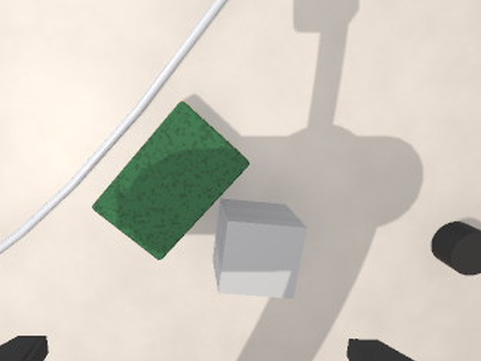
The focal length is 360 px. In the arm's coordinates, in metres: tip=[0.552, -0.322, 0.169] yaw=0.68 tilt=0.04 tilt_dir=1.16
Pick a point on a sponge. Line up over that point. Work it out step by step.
Sponge: pixel (171, 181)
Where the gripper would land: (191, 223)
Offset right in the picture ≈ -0.012 m
Offset up in the picture ≈ 0.037 m
Picture right, in the arm's axes = (cos(yaw), sin(yaw)) = (cos(0.68), sin(0.68)) = (0.778, 0.629)
Picture up, in the arm's axes = (-sin(yaw), cos(yaw)) = (-0.629, 0.778)
Move = offset right · picture right + offset up · picture up = -0.012 · (0.778, 0.629) + 0.037 · (-0.629, 0.778) = (-0.033, 0.021) m
New position = tip + move = (0.552, -0.322) + (-0.033, 0.021) = (0.519, -0.301) m
Length of the move = √((-0.033)² + 0.021²) = 0.039 m
Lined up to begin with (within 0.02 m)? 0.039 ≥ 0.02, so no
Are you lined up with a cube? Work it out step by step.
Cube: pixel (257, 248)
Where the gripper would land: (191, 223)
Offset right in the picture ≈ 0.038 m
Offset up in the picture ≈ 0.001 m
Picture right, in the arm's axes = (cos(yaw), sin(yaw)) = (cos(0.68), sin(0.68)) = (0.778, 0.629)
Picture up, in the arm's axes = (-sin(yaw), cos(yaw)) = (-0.629, 0.778)
Move = offset right · picture right + offset up · picture up = 0.038 · (0.778, 0.629) + 0.001 · (-0.629, 0.778) = (0.029, 0.025) m
New position = tip + move = (0.552, -0.322) + (0.029, 0.025) = (0.581, -0.297) m
Length of the move = √(0.029² + 0.025²) = 0.038 m
Lined up (within 0.02 m)? 0.038 ≥ 0.02, so no
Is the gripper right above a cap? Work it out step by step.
Cap: pixel (465, 248)
Where the gripper would land: (191, 223)
Offset right in the picture ≈ 0.186 m
Offset up in the picture ≈ -0.012 m
Picture right, in the arm's axes = (cos(yaw), sin(yaw)) = (cos(0.68), sin(0.68)) = (0.778, 0.629)
Picture up, in the arm's axes = (-sin(yaw), cos(yaw)) = (-0.629, 0.778)
Move = offset right · picture right + offset up · picture up = 0.186 · (0.778, 0.629) + (-0.012) · (-0.629, 0.778) = (0.152, 0.108) m
New position = tip + move = (0.552, -0.322) + (0.152, 0.108) = (0.704, -0.214) m
Length of the move = √(0.152² + 0.108²) = 0.186 m
Lined up (within 0.02 m)? 0.186 ≥ 0.02, so no
